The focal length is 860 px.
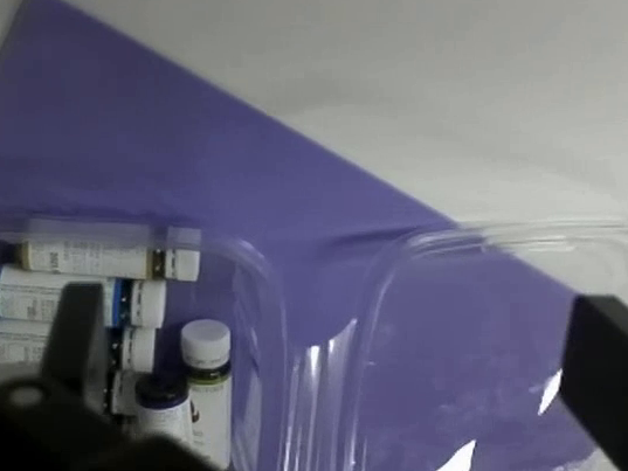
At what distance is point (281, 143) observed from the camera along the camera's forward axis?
0.359 meters

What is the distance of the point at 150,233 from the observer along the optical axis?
355 millimetres

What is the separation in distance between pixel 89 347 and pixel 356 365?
0.284 m

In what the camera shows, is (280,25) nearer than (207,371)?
Yes

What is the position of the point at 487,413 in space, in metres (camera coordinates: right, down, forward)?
(0.078, 0.083, 0.419)

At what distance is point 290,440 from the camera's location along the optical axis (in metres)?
0.418

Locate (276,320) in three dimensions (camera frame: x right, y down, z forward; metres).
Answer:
(-0.018, 0.039, 0.391)

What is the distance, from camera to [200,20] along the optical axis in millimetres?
338

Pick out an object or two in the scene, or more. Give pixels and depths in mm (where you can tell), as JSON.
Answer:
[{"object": "purple mat", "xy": [174, 113], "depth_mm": 350}, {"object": "white cap", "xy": [206, 344], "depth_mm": 370}, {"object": "clear plastic container", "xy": [281, 327]}]

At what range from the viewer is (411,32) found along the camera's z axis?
13.65 inches

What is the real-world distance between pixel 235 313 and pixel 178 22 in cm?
13.2

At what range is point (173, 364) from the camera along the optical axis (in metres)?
0.386

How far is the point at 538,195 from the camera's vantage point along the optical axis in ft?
1.241

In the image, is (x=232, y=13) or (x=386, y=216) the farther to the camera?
(x=386, y=216)

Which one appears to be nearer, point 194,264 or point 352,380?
point 194,264

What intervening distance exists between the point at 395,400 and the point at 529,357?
62 mm

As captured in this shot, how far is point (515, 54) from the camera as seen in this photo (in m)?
0.354

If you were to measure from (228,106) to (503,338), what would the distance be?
6.42 inches
